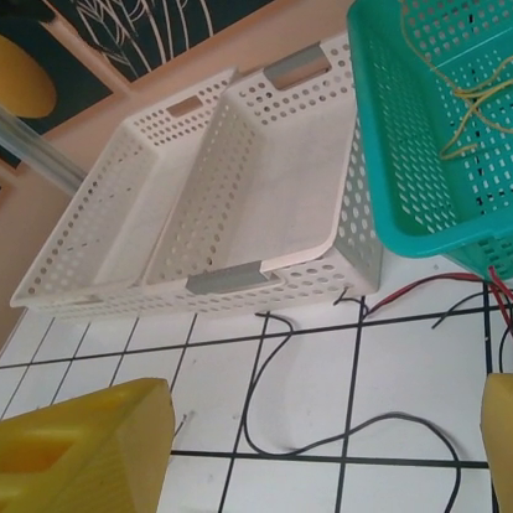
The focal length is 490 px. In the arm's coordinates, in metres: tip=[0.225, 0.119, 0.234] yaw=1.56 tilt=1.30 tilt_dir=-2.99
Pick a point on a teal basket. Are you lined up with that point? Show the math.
Teal basket: pixel (415, 166)
Spot straight below the gripper: right of the image
Gap right in the image ≈ -0.014 m
Gap up in the image ≈ 0.248 m
Image right, in the arm's axes = (cos(yaw), sin(yaw)) = (cos(1.56), sin(1.56)) = (0.011, 1.000)
Image up, in the arm's axes = (-sin(yaw), cos(yaw)) = (-1.000, 0.011)
Move = gap right · image right + gap up · image up = -0.014 · (0.011, 1.000) + 0.248 · (-1.000, 0.011) = (-0.248, -0.011) m
New position = tip + move = (0.225, 0.119) + (-0.248, -0.011) = (-0.023, 0.108) m
Length of the move = √((-0.248)² + (-0.011)²) = 0.248 m
Lined up (within 0.02 m)? 0.248 ≥ 0.02, so no
